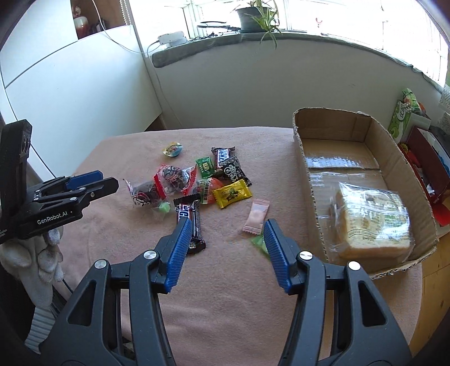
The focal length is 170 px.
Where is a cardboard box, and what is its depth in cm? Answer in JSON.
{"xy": [338, 145], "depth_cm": 26.9}
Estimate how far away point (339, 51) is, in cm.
41.7
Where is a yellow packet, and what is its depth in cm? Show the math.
Position in the image: (238, 191)
Edges: (216, 200), (247, 187)
Span in the image = sqrt((247 - 216)^2 + (200 - 187)^2) = 34 px
True span: about 4.7 cm
Depth = focal length * true span / span in the image = 170 * 4.7 / 34 = 23.5 cm
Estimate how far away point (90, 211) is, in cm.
26.5
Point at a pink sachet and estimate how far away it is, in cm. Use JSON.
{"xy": [260, 206], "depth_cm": 22.0}
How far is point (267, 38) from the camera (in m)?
0.471
